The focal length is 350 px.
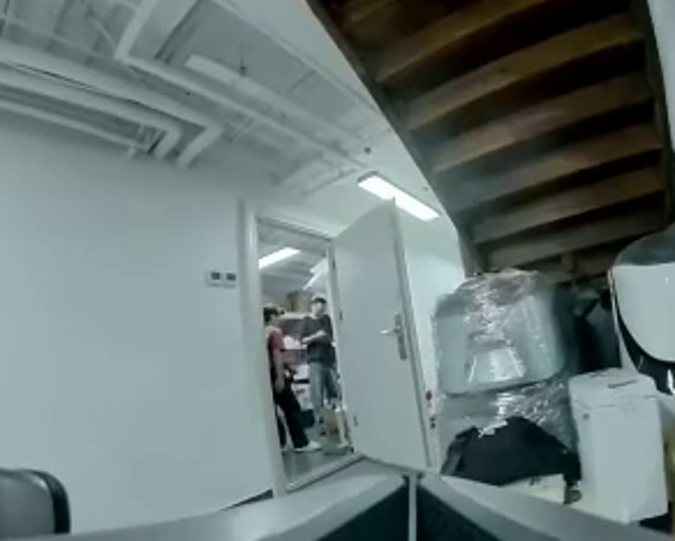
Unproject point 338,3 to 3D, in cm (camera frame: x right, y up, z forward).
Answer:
(-4.6, 122.4, 143.6)

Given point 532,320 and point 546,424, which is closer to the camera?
point 546,424

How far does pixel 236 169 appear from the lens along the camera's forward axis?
104.53 inches

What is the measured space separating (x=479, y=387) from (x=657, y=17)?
192.3 centimetres

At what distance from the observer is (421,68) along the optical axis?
1.491 m

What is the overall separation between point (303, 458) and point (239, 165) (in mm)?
2490

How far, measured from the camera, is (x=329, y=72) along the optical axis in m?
1.823

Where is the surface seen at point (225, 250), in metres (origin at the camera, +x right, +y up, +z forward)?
(-0.764, 0.138, 2.413)

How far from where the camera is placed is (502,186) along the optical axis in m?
1.761

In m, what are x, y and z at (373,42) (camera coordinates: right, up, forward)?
(0.126, 1.065, 1.501)

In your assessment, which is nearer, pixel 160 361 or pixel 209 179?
pixel 160 361

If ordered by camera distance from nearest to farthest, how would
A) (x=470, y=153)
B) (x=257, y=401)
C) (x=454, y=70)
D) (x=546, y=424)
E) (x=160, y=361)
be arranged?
1. (x=546, y=424)
2. (x=454, y=70)
3. (x=470, y=153)
4. (x=160, y=361)
5. (x=257, y=401)

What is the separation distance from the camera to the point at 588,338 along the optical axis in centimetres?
150.9

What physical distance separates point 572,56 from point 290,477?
306.7cm

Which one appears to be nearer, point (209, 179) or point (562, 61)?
point (562, 61)

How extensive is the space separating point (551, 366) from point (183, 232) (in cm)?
215.9

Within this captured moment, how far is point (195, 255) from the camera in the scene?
2241mm

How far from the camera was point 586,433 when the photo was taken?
24.73 inches

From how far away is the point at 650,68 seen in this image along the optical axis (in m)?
1.022

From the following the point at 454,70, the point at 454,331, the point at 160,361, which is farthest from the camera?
the point at 160,361

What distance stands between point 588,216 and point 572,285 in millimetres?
442

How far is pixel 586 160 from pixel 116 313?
256.7cm

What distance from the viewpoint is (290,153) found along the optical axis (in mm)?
2743
